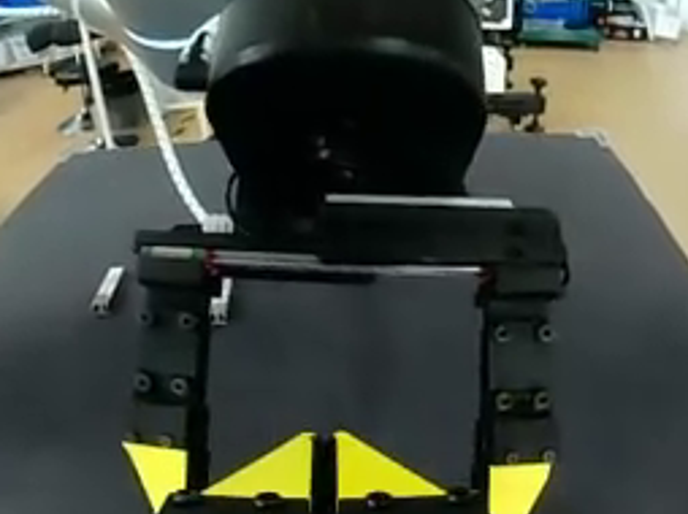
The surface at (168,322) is 158 millimeters above the table.
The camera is 276 millimeters above the table.
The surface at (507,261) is 175 millimeters above the table.
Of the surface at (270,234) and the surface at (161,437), the surface at (161,437) is lower.
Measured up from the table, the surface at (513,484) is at 131 millimeters.
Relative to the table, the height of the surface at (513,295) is 165 millimeters.
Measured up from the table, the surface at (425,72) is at 236 millimeters.
